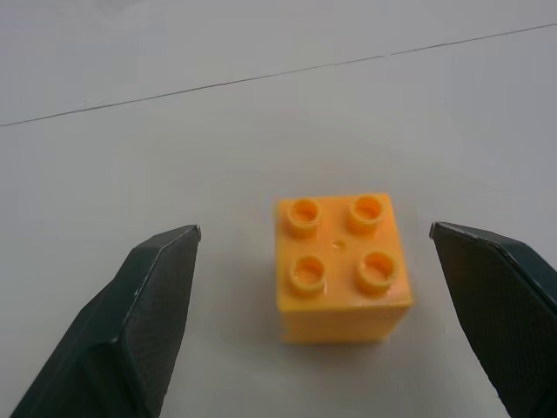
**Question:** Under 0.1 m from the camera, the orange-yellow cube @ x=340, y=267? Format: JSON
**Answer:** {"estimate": true}

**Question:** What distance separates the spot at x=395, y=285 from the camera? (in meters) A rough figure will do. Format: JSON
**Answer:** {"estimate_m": 0.08}

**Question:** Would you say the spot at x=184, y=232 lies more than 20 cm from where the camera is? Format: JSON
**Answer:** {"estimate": false}

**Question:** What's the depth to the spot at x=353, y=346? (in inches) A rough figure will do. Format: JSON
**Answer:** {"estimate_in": 4}

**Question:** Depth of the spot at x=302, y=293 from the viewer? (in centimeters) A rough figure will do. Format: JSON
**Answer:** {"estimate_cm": 8}

